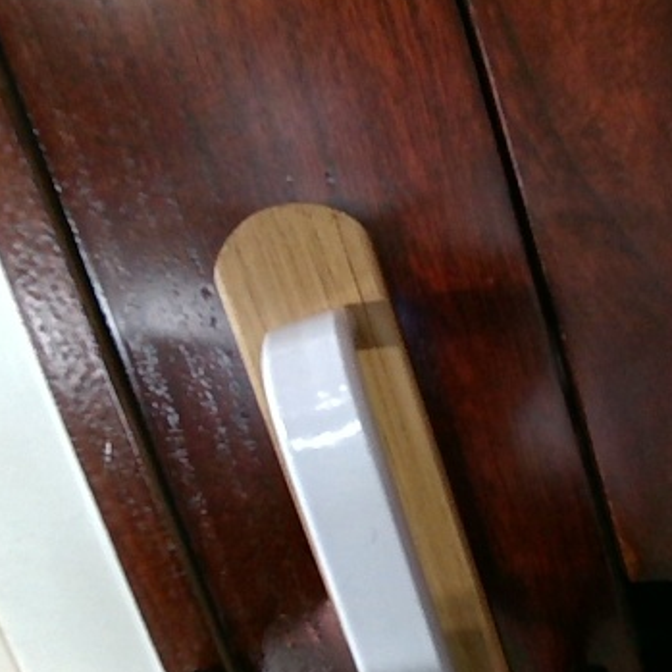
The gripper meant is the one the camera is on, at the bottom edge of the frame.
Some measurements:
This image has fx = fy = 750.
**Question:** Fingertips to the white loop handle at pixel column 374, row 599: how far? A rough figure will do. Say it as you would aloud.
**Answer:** two inches

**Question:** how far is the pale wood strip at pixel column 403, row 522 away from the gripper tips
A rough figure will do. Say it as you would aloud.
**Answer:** two inches

